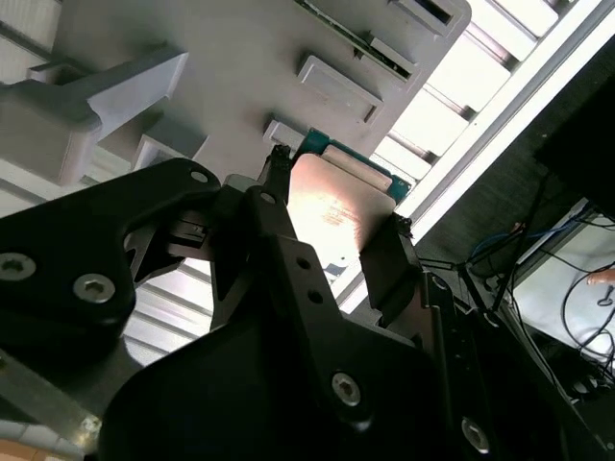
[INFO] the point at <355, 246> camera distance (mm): 161
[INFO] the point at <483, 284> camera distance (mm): 1385
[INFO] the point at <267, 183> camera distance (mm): 124
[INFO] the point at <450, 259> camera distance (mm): 1386
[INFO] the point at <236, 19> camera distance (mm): 233
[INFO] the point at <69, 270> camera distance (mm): 64
